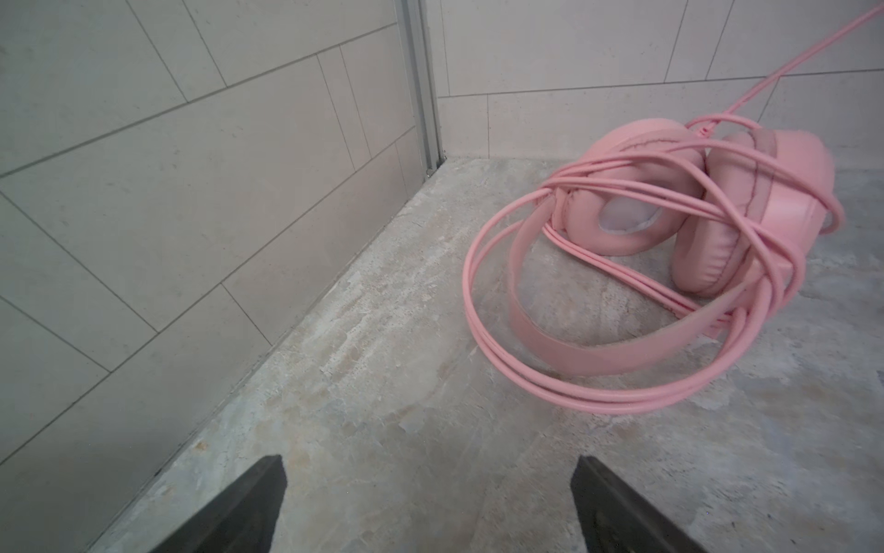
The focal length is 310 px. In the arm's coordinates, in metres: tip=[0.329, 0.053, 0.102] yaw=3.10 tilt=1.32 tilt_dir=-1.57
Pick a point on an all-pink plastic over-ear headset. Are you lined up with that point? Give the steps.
All-pink plastic over-ear headset: at (738, 192)
Where the gripper would land if lowered straight down: (455, 551)
Gap right in the image ≈ 0.174 m
Gap up in the image ≈ 0.121 m
Image right, in the arm's axes = (cos(yaw), sin(yaw)) = (cos(3.10), sin(3.10)) = (-0.999, 0.042)
Image up, in the arm's axes = (-sin(yaw), cos(yaw)) = (-0.042, -0.999)
Move = gap right × image right + gap up × image up = 0.174 × (-0.999, 0.042) + 0.121 × (-0.042, -0.999) = (-0.179, -0.114) m
Goal = tip + move = (0.329, 0.053) + (-0.179, -0.114) = (0.150, -0.061) m
Distance to move = √((-0.179)² + (-0.114)²) = 0.212 m
Lined up (within 0.02 m)? 0.212 ≥ 0.02, so no
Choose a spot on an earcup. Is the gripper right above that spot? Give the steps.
Earcup: at (713, 258)
Where the gripper would land if lowered straight down: (455, 551)
Gap right in the image ≈ 0.168 m
Gap up in the image ≈ 0.110 m
Image right, in the arm's axes = (cos(yaw), sin(yaw)) = (cos(3.10), sin(3.10)) = (-0.999, 0.042)
Image up, in the arm's axes = (-sin(yaw), cos(yaw)) = (-0.042, -0.999)
Move = gap right × image right + gap up × image up = 0.168 × (-0.999, 0.042) + 0.110 × (-0.042, -0.999) = (-0.172, -0.103) m
Goal = tip + move = (0.329, 0.053) + (-0.172, -0.103) = (0.157, -0.050) m
Distance to move = √((-0.172)² + (-0.103)²) = 0.200 m
Lined up (within 0.02 m)? 0.200 ≥ 0.02, so no
